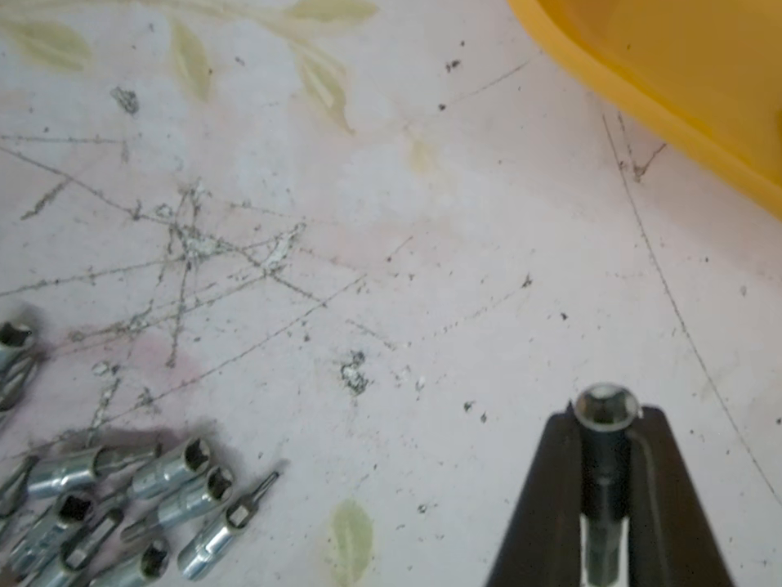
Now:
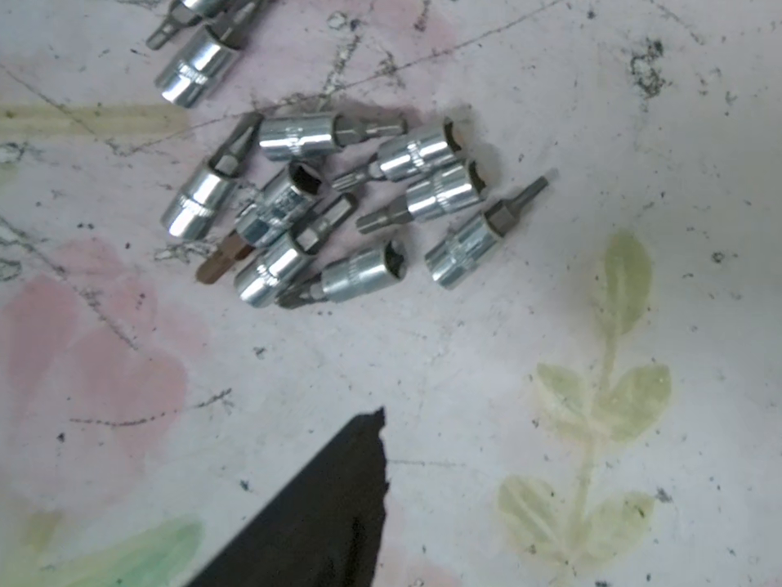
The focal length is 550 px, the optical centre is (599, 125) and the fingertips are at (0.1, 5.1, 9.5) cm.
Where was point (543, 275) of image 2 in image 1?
[286, 545]
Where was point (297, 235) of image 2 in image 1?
[67, 555]
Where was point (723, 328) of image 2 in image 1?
[432, 563]
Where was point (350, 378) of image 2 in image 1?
out of view
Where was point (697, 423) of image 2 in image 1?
out of view
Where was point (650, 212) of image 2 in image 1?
[366, 482]
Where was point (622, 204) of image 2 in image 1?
[343, 479]
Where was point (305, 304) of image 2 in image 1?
out of view
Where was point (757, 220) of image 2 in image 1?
[449, 475]
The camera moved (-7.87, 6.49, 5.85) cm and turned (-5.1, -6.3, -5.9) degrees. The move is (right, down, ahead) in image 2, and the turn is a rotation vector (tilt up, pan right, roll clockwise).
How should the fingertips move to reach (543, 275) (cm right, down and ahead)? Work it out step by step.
In image 1: (286, 545)
Lens distortion: small
Without the rotation = (286, 545) rotated by (5.1, 6.3, 5.9) degrees = (342, 425)
Shift in x = 342 - 543 = -201 px
Pixels from centre = 342 - 599 = -257 px
Depth = (focal length * move right - pixels from centre * move ahead) / shift = (550 * (-7.87) - (-257) * 5.85) / (-201) = (-4328.5 - (-1503.45)) / (-201) = -2825.05 / (-201) = 14.1 cm
Right of the camera ≈ -1.4 cm
Down from the camera ≈ 3.6 cm
From the fingertips = (right, down, depth) - fingertips = (-1.4, 3.6, 14.1) - (0.1, 5.1, 9.5) = (-1.5, -1.5, 4.6) cm
Between the fingers? no
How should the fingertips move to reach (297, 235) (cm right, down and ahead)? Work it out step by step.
In image 1: (67, 555)
Lens distortion: small, but non-square pixels can throw off triangulation
Depth ≈ 13.6 cm
Right of the camera ≈ -7.5 cm
Down from the camera ≈ 2.5 cm
From the fingertips = (right, down, depth) - fingertips = (-7.5, 2.5, 13.6) - (0.1, 5.1, 9.5) = (-7.6, -2.6, 4.1) cm
Between the fingers? no
